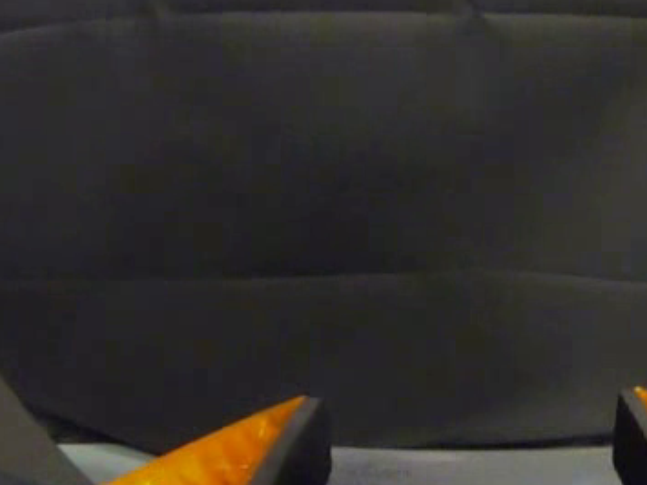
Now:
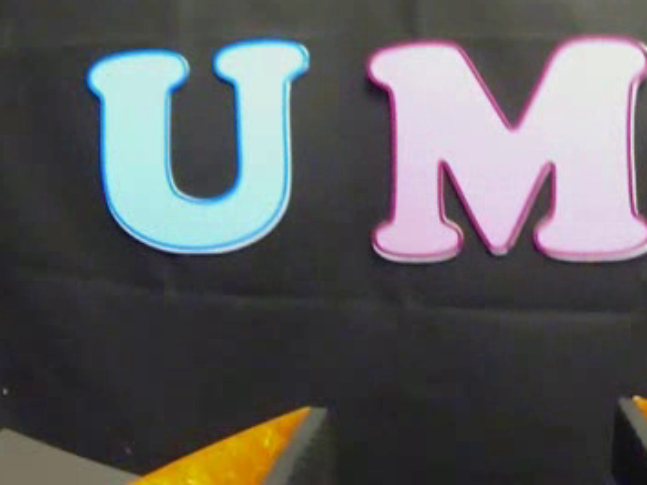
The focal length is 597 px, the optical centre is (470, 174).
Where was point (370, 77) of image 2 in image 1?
out of view
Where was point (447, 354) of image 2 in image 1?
[207, 80]
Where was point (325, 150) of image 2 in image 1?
out of view
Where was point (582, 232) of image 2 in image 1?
out of view
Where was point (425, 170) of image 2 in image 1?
out of view
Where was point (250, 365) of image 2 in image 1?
[8, 121]
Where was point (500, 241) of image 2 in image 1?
out of view
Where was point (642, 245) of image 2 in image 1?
out of view
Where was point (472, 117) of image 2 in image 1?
out of view
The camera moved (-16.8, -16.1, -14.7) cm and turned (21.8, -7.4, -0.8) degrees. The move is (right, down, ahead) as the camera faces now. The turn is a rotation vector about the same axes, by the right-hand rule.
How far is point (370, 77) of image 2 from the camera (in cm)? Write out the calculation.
In image 1: out of view, so can't triangulate
Depth ≈ 73.0 cm
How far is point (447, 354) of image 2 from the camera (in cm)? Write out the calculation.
In image 1: (207, 80)
Lens distortion: too large to triangulate
Depth ≈ 75.8 cm
